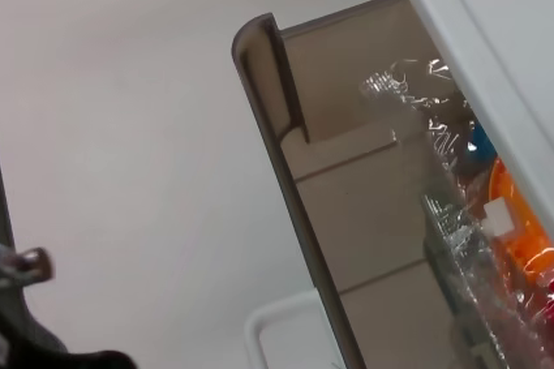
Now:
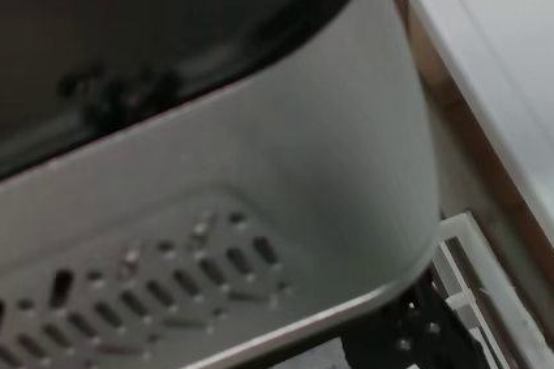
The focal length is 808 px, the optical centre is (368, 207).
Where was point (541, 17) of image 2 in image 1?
[552, 36]
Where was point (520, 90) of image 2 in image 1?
[532, 109]
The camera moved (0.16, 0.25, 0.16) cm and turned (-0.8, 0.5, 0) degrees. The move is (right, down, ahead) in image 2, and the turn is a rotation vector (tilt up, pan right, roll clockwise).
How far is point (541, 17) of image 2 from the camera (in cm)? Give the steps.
In image 1: (552, 36)
Lens distortion: small
Without the rotation = (552, 36) rotated by (0.8, -0.5, 0) degrees = (545, 25)
Disparity in y = 25 - 17 = 8 px, too small to triangulate
Depth by eye ~ 29.4 cm
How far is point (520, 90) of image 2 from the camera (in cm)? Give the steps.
In image 1: (532, 109)
Lens distortion: small
Without the rotation = (532, 109) rotated by (0.8, -0.5, 0) degrees = (525, 98)
Disparity in y = 98 - 90 = 8 px, too small to triangulate
Depth by eye ~ 27.9 cm
